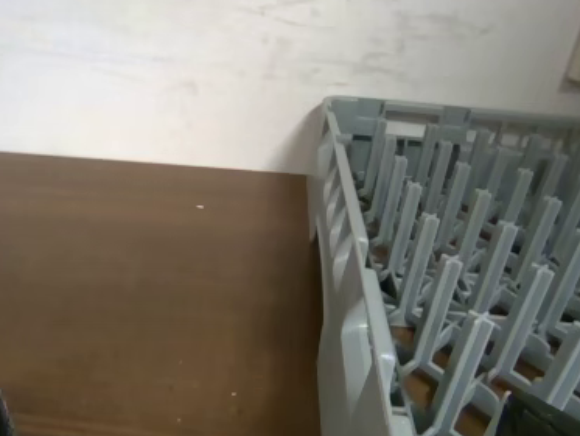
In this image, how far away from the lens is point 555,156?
593 mm

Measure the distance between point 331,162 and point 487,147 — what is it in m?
0.255

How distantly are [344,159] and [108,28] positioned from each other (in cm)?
32.1

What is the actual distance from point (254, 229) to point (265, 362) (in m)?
0.183

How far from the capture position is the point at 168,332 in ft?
1.182

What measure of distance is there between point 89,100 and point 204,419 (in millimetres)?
424

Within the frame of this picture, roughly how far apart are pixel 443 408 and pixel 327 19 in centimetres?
41.8

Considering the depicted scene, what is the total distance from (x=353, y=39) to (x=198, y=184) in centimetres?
23.6

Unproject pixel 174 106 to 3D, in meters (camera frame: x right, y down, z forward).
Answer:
(-0.136, -0.131, 0.587)

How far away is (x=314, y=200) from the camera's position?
1.703 feet

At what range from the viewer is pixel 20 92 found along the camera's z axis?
1.863ft

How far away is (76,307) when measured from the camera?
37.1 cm

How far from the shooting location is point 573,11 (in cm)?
56.8

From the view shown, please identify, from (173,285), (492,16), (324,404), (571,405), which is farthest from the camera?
(492,16)

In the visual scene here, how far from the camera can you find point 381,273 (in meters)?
0.443

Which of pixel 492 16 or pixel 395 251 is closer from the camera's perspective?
pixel 395 251

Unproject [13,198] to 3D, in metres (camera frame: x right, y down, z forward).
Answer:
(-0.289, -0.021, 0.503)

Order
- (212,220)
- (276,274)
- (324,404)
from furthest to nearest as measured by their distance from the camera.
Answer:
(212,220), (276,274), (324,404)

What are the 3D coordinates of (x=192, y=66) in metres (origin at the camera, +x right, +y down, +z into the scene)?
(-0.111, -0.171, 0.567)

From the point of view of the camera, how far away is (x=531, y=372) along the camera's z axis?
366mm

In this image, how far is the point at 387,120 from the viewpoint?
23.47 inches

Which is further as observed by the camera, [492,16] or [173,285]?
[492,16]

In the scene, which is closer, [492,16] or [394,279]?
[394,279]
